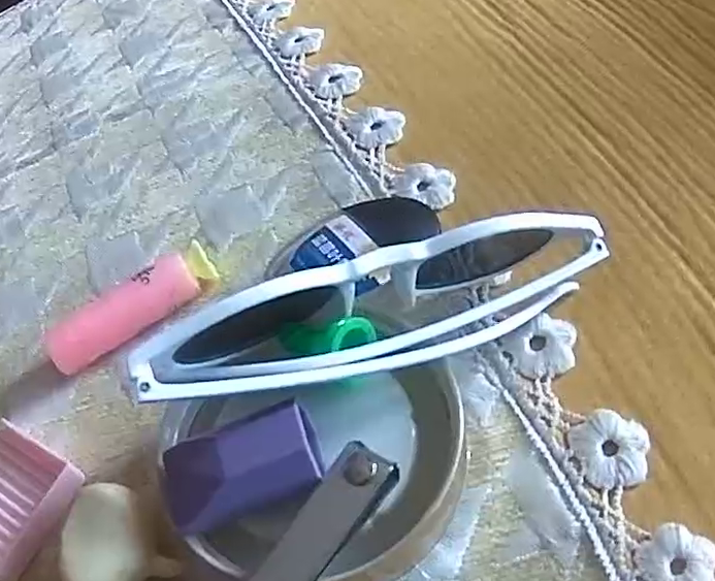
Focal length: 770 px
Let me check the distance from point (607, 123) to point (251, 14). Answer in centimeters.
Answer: 16.8 centimeters
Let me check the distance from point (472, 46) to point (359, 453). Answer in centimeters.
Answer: 18.7 centimeters
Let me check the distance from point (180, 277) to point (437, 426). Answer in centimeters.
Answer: 10.1 centimeters
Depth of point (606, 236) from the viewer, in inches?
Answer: 8.8 inches
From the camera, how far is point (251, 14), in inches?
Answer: 13.1 inches
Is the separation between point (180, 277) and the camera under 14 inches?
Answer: yep
